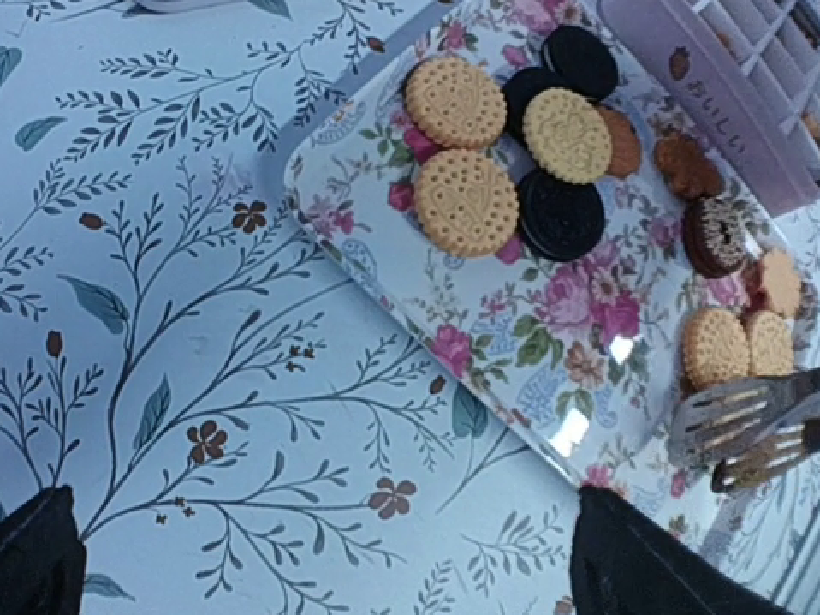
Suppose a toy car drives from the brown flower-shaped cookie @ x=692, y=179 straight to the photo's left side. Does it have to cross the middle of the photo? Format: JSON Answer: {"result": "yes"}
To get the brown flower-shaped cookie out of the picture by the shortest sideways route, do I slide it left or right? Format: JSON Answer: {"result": "right"}
